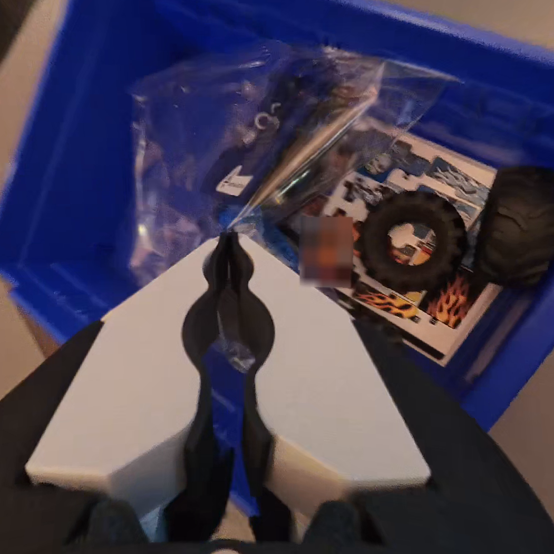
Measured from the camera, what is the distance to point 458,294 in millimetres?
252

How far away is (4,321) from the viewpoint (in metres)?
0.349

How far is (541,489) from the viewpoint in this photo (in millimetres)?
245

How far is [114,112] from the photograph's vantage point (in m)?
0.279

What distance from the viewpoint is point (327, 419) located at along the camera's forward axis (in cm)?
7.4

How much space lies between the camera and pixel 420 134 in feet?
0.832

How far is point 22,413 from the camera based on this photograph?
6.8 cm

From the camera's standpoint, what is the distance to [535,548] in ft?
0.195

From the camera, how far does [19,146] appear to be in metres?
0.240
